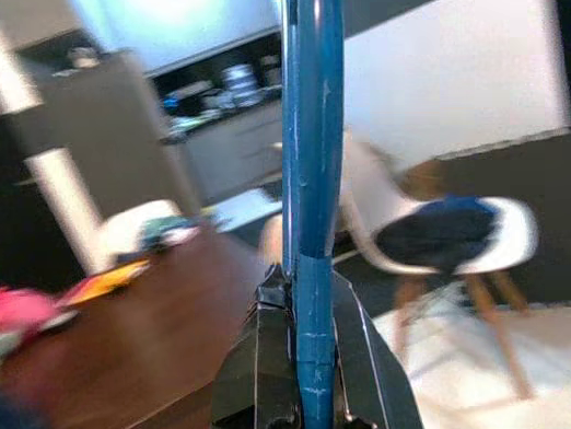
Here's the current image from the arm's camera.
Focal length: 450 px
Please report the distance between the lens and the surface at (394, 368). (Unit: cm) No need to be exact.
It's roughly 8 centimetres from the lens.
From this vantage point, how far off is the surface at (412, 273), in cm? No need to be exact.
I'd estimate 111 centimetres.
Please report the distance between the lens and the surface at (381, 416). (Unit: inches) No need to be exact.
Close to 3 inches.
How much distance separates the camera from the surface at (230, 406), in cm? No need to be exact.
The depth is 7 centimetres.
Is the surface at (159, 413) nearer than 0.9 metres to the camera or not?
yep
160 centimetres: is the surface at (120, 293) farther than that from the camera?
nope
